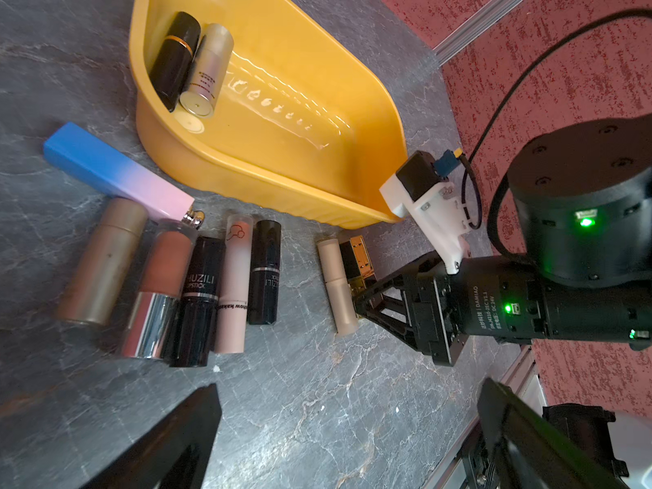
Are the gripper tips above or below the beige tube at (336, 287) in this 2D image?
below
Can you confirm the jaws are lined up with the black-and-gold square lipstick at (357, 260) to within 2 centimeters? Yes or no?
no
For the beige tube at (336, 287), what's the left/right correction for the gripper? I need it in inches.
0.5 inches to the left
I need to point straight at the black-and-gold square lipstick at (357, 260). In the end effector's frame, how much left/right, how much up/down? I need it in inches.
0.3 inches to the right / 2.0 inches down
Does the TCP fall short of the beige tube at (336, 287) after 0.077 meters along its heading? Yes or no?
yes
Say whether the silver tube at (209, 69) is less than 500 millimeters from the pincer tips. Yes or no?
yes
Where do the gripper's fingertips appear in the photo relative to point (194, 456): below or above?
above
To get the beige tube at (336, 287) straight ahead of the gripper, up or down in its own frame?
down
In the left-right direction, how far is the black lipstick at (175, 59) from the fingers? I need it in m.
0.124 meters to the left
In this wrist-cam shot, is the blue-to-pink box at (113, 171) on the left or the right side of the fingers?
left
